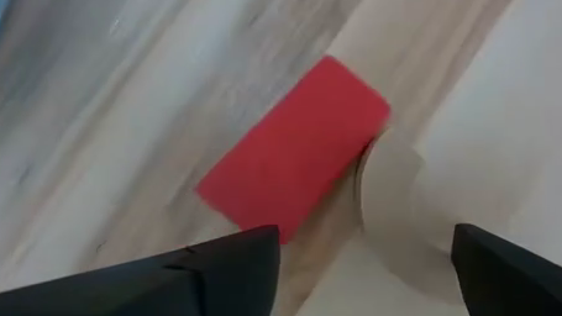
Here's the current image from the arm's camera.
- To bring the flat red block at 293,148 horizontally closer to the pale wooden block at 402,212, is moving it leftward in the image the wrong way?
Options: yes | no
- yes
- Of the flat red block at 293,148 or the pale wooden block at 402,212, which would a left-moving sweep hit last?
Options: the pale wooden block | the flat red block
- the flat red block
